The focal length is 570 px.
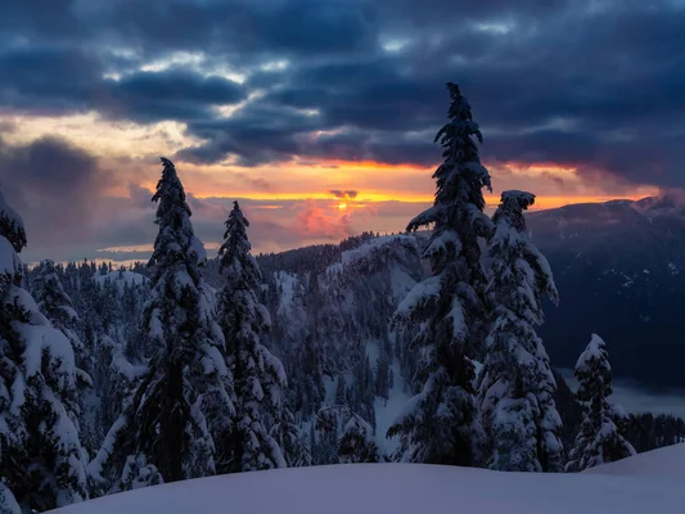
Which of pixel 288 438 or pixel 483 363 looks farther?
pixel 288 438

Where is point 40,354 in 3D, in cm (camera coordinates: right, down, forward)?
(-686, 220, 1264)

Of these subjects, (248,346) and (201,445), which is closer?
(201,445)

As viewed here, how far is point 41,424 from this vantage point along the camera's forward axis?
13.0 meters

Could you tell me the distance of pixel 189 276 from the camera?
54.2ft

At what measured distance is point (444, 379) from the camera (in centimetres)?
1647

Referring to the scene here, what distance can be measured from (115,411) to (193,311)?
769 centimetres

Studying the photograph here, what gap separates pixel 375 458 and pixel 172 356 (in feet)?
25.7

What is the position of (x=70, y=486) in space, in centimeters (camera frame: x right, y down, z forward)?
(-665, 560, 1360)

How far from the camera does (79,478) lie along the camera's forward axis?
13318 millimetres

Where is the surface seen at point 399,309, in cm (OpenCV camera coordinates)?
(160, 147, 1605)

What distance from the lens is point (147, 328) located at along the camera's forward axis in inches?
655

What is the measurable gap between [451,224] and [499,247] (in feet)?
8.54

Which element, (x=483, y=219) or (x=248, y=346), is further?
(x=248, y=346)

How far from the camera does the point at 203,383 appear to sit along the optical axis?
17.5 meters

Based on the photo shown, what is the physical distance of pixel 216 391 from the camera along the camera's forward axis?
17.5m

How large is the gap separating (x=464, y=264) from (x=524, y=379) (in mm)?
4765

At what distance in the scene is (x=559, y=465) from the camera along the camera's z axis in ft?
67.1

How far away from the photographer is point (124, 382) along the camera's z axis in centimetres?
1903

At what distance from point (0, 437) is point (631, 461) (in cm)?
1352

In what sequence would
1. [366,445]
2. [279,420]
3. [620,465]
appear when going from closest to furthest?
[620,465] < [366,445] < [279,420]

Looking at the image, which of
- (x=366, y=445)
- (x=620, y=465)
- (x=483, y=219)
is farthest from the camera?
(x=366, y=445)

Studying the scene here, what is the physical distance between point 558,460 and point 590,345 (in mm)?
6534
